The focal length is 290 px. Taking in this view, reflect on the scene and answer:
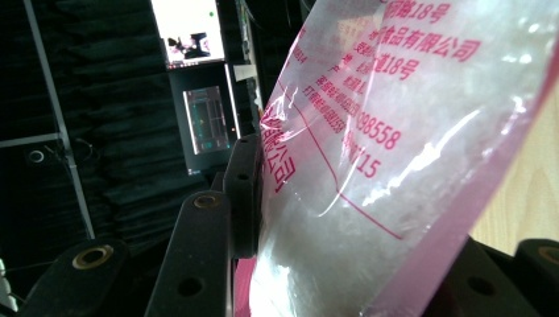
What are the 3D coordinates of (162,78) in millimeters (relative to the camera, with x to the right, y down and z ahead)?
(-1059, -725, 2585)

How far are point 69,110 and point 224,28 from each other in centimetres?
176.3

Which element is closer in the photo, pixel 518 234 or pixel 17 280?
pixel 518 234

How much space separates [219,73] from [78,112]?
159.2 cm

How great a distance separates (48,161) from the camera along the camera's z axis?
2683 millimetres

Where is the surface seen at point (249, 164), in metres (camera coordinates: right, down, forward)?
(-0.011, 0.002, 0.105)

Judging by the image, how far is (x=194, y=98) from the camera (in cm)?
201.5

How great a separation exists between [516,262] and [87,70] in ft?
10.40

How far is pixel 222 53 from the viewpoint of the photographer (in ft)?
6.44

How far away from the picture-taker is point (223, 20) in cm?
192.8

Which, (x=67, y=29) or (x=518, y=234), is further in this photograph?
(x=67, y=29)

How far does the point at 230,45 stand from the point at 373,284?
209.2 cm

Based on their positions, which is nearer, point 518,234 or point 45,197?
point 518,234

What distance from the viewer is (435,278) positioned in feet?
0.19

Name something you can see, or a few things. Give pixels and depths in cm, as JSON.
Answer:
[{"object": "bag", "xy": [396, 164], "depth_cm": 6.4}]

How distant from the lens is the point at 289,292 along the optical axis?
0.261ft

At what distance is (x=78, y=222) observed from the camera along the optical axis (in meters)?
2.83

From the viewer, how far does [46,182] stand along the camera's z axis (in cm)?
272.3
